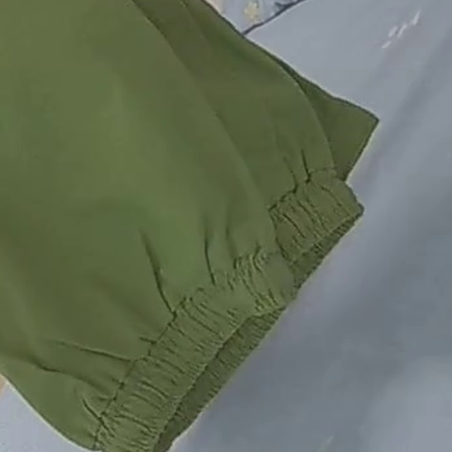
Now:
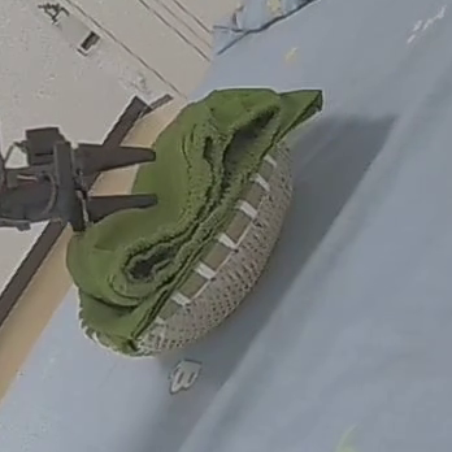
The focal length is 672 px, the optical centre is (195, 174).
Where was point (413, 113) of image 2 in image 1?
[388, 120]
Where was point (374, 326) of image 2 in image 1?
[350, 337]
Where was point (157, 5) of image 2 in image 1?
hidden
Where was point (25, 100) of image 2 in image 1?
hidden
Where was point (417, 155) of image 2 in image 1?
[392, 163]
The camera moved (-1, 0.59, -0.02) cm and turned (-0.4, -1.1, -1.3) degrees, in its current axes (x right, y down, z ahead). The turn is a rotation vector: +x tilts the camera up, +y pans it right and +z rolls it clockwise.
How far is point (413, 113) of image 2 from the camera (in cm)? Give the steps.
Same point in image 1: (388, 120)
Lens distortion: too large to triangulate
Depth ≈ 55.1 cm
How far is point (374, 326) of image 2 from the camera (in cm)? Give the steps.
Same point in image 1: (350, 337)
Lens distortion: too large to triangulate
Depth ≈ 42.5 cm
